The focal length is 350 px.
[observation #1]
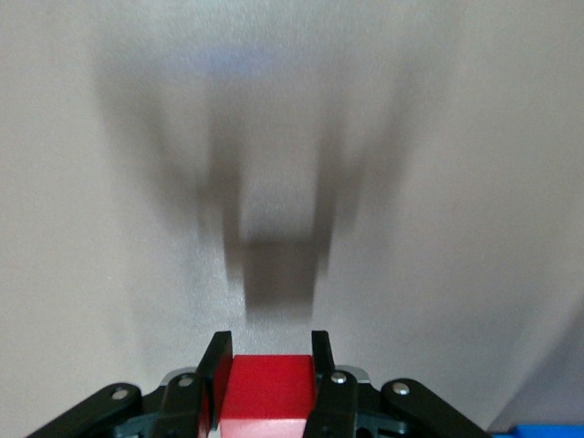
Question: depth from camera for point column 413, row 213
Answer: approximately 173 mm

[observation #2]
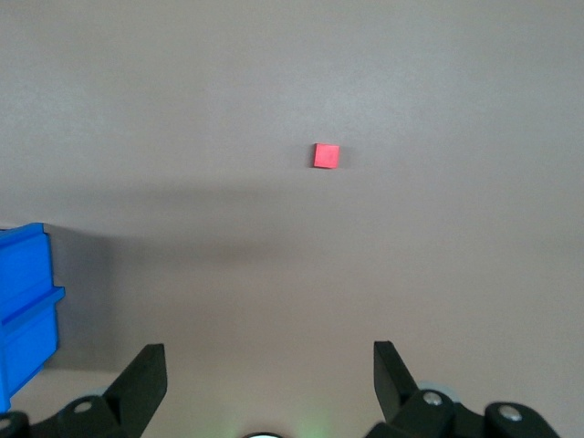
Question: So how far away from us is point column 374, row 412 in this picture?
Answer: approximately 684 mm

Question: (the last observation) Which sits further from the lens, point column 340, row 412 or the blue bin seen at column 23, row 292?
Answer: point column 340, row 412

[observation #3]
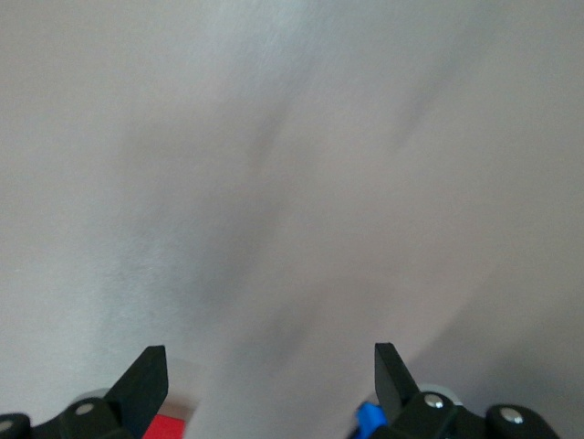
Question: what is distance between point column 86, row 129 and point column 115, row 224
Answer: approximately 68 mm

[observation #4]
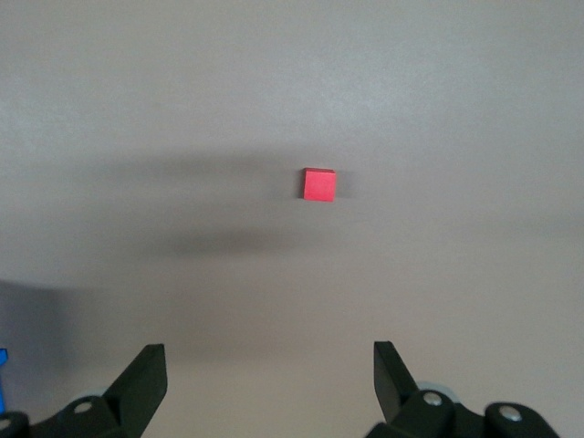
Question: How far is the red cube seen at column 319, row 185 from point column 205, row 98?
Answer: approximately 173 mm

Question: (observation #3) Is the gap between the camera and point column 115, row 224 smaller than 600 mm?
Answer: yes

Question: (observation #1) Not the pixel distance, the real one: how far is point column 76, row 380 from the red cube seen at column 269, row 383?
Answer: approximately 130 mm

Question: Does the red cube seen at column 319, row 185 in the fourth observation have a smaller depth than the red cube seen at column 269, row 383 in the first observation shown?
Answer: no

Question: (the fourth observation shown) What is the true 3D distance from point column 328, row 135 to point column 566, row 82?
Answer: approximately 292 mm

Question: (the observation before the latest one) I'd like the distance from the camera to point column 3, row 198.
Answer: approximately 238 mm

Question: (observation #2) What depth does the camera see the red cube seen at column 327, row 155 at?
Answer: approximately 547 mm

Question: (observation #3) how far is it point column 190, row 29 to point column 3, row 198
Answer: approximately 171 mm

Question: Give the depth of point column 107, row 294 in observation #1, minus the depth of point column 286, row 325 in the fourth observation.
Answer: -328 mm

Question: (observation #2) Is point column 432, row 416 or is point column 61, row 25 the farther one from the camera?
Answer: point column 61, row 25

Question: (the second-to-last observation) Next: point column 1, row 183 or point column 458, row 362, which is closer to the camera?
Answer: point column 1, row 183

